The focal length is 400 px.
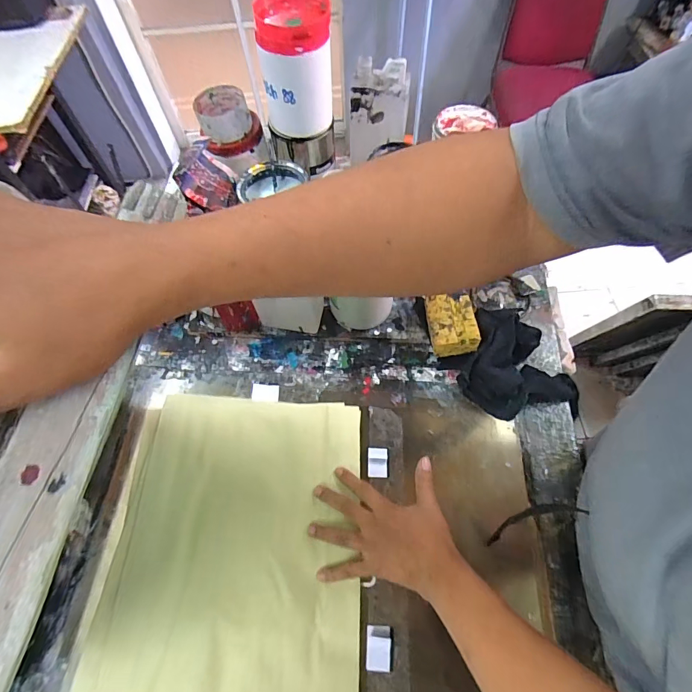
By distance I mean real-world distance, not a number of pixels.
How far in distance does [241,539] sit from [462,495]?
300mm

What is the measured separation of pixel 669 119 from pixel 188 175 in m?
0.573

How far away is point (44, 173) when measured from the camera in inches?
58.82

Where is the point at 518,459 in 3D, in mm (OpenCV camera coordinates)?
(244, 161, 564)

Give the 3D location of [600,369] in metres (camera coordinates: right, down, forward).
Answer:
(0.937, 0.085, 1.465)

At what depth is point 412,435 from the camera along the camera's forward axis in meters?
0.585

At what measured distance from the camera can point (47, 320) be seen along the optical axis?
0.165m

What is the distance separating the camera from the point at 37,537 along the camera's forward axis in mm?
171

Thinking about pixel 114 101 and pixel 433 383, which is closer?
pixel 433 383

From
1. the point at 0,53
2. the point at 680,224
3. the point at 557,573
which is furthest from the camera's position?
the point at 0,53

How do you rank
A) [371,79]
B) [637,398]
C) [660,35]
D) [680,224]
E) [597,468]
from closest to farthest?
[680,224] → [637,398] → [597,468] → [371,79] → [660,35]

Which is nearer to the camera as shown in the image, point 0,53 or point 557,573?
point 557,573

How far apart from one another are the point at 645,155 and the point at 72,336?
0.904 feet

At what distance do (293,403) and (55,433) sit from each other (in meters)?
0.422

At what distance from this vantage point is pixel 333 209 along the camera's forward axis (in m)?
0.212

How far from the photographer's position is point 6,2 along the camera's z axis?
1.286 meters

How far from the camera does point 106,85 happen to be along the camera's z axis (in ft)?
5.514

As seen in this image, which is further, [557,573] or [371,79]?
[371,79]

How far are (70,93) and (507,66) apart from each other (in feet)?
5.726

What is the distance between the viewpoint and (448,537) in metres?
0.459

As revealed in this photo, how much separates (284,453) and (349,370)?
16.1cm

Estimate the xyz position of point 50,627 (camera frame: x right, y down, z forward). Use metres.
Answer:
(-0.363, 0.346, 0.490)

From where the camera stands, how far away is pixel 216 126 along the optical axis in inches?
24.05
